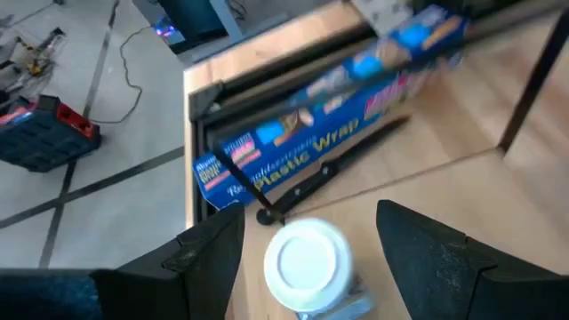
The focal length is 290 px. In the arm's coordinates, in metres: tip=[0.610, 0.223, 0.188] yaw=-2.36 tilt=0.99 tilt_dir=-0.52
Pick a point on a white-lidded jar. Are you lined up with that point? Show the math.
White-lidded jar: pixel (308, 252)
Spot straight below the gripper: (338, 243)
Error right in the image: about -0.016 m
Error up in the image: about -0.003 m
Image right, in the arm's axes = (cos(yaw), sin(yaw)) = (cos(-2.36), sin(-2.36)) = (-0.710, -0.704)
Image up, in the arm's axes = (-sin(yaw), cos(yaw)) = (0.704, -0.710)
Move = error right * image right + error up * image up = -0.016 * (-0.710, -0.704) + (-0.003) * (0.704, -0.710) = (0.009, 0.013) m
Target = tip + move = (0.610, 0.223) + (0.009, 0.013) = (0.619, 0.236) m
Distance to move = sqrt(0.009^2 + 0.013^2) = 0.016 m
Lined up (within 0.02 m)? 0.016 < 0.02, so yes
